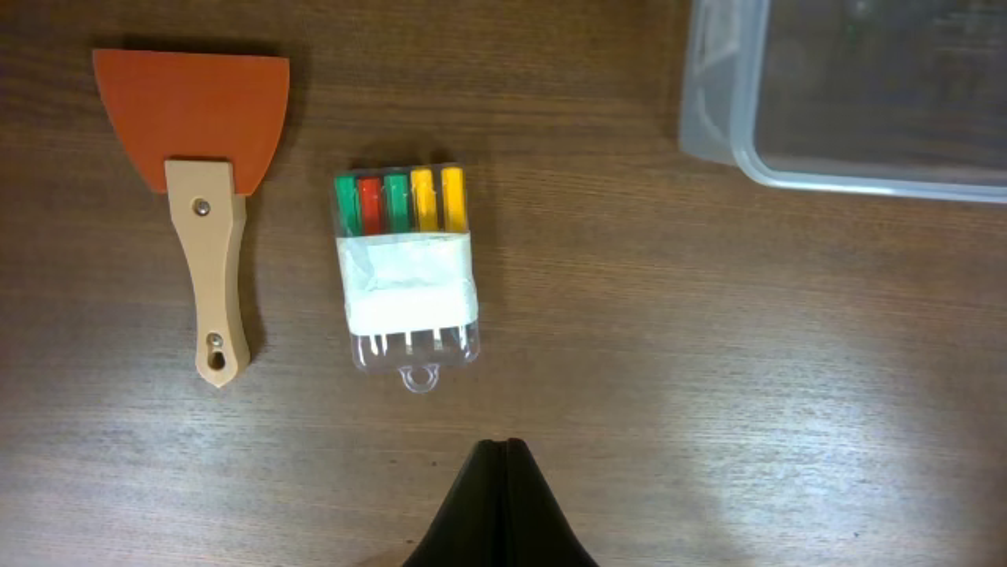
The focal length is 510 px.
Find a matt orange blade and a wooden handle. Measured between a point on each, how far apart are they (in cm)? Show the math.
Matt orange blade: at (194, 104), depth ≈ 26.0 cm
Wooden handle: at (208, 207), depth ≈ 27.2 cm
Offset in the image plane ≈ 5.1 cm
Depth offset = 27.2 - 26.0 = 1.2 cm
Straight-line distance = √(offset in the image plane² + depth offset²) = √(5.1² + 1.2²) = 5.2 cm
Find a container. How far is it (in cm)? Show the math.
Position in the image: (400, 205)
Edge pixels: (396, 169), (418, 392)
Size in the image = √((418 - 396)² + (392 - 169)²) = 224 px
Actual size ≈ 12.6 cm
Depth = focal length · actual size / size in the image = 510 · 12.6 / 224 = 28.7 cm
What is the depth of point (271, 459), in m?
0.33
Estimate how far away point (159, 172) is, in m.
0.27
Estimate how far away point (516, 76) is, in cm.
27.2
